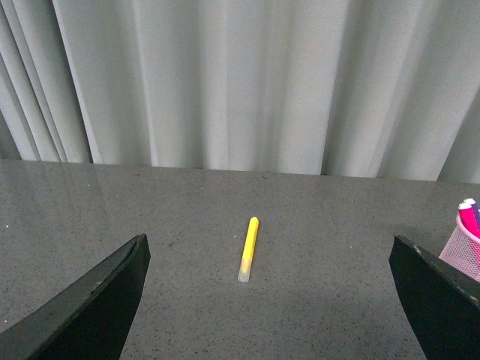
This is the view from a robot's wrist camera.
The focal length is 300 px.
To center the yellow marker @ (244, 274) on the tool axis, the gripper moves 0.002 m to the left and 0.253 m down.
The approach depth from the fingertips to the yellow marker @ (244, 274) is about 0.227 m.
